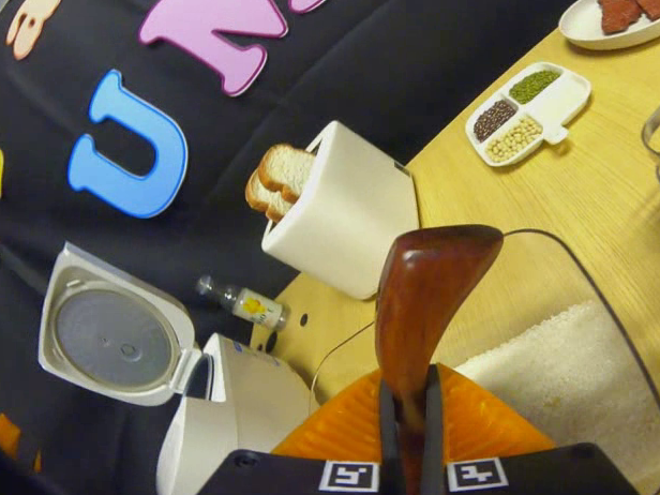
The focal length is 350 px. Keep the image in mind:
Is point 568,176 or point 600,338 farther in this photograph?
point 568,176

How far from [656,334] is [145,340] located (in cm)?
59.1

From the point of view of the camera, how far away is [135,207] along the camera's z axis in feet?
2.42

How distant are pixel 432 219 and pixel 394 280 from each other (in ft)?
1.12

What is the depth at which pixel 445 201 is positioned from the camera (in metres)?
0.40

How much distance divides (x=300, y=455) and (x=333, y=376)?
369 millimetres

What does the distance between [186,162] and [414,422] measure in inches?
27.82

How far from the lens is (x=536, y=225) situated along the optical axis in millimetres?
257

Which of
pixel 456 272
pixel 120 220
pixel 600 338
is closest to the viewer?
pixel 456 272

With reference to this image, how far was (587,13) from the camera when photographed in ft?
0.84

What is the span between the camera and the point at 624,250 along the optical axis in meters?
0.17

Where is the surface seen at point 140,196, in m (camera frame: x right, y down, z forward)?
(-0.459, -0.120, 0.719)

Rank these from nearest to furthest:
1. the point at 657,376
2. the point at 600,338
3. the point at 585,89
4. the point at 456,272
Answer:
the point at 456,272 < the point at 657,376 < the point at 600,338 < the point at 585,89

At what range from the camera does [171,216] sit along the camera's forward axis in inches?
29.73

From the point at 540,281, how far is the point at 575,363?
0.09 meters

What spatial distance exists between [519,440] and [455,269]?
64mm

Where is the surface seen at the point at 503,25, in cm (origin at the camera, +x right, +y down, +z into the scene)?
(28.9, -45.7, 43.5)

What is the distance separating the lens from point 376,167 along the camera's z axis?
429 mm

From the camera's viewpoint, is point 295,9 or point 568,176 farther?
point 295,9

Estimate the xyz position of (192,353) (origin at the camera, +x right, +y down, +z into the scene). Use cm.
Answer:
(-21.9, 18.4, 47.6)

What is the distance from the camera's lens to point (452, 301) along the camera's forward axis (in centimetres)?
9.3

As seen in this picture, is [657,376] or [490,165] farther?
[490,165]

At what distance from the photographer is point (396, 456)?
3.11 inches
